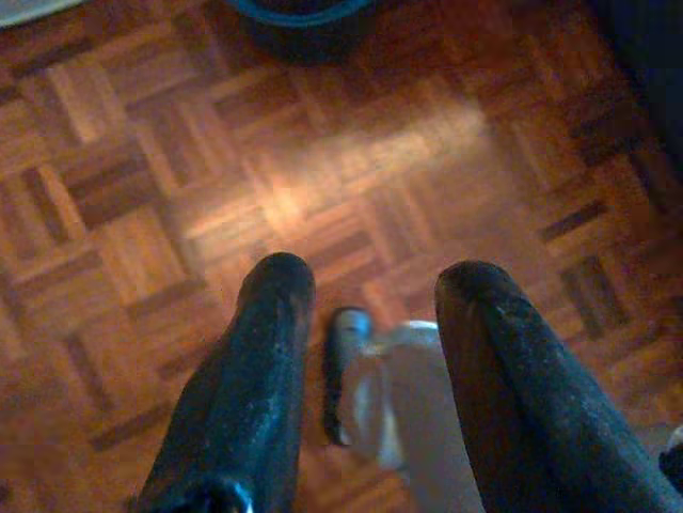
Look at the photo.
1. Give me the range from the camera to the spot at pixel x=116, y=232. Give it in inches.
25.6 in.
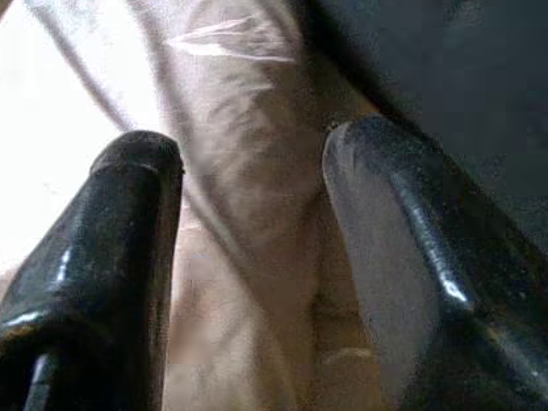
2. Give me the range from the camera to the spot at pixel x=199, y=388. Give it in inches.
10.8 in.
